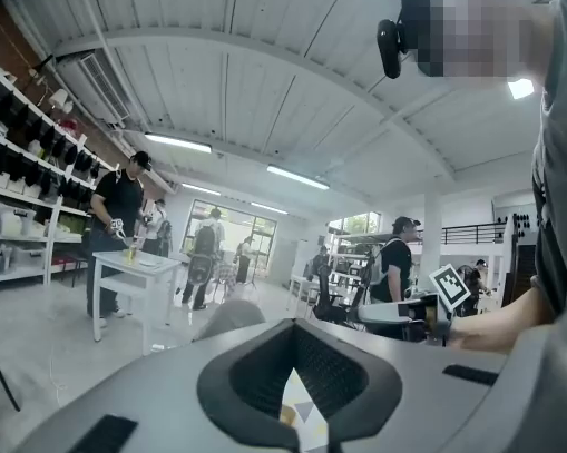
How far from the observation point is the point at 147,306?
101.8 cm

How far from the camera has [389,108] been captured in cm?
144.6

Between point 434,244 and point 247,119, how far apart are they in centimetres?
340.8

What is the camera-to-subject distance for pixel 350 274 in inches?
127.05

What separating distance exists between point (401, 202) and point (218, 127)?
358.8cm

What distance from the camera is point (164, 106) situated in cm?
203.7

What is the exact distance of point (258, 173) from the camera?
12.709 ft

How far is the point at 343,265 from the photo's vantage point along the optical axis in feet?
11.444

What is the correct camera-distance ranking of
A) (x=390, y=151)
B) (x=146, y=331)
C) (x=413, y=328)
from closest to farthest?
(x=413, y=328), (x=146, y=331), (x=390, y=151)

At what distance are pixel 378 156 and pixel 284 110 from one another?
1.556 m

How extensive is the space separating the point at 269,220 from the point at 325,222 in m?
1.576

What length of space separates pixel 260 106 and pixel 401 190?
2.951m

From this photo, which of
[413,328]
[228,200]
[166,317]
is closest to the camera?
[413,328]

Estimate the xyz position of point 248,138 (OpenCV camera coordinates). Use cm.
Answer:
(-59.5, -150.8, 269.1)

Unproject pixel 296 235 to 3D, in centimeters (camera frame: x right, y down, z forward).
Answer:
(37.0, 24.7, 464.1)

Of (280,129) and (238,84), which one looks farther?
(280,129)

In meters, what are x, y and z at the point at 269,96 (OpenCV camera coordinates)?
(-0.187, -1.586, 1.769)

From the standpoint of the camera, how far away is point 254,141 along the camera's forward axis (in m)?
2.748

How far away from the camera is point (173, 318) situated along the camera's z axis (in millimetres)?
1840

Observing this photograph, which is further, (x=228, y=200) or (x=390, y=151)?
(x=228, y=200)

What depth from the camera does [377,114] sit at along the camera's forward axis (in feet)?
4.677

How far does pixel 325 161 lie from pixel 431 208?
1.984 m

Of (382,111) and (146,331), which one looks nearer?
(146,331)
